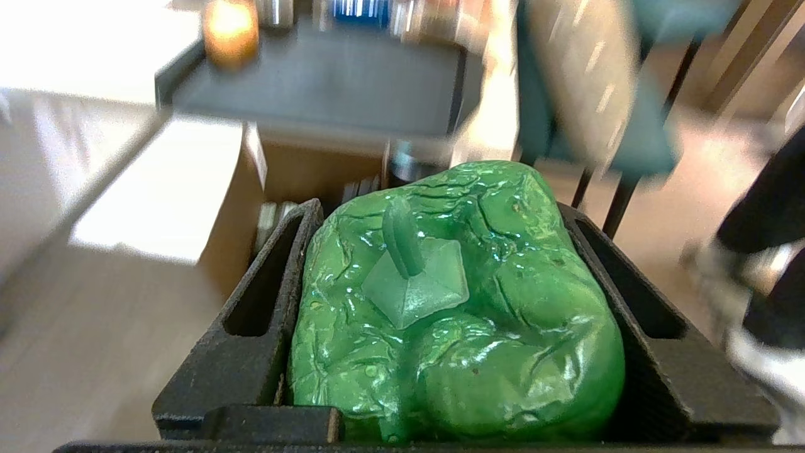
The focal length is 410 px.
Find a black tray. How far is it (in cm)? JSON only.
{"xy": [339, 79], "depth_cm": 56.6}
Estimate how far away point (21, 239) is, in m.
1.231
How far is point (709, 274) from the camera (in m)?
1.296
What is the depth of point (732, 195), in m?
1.563
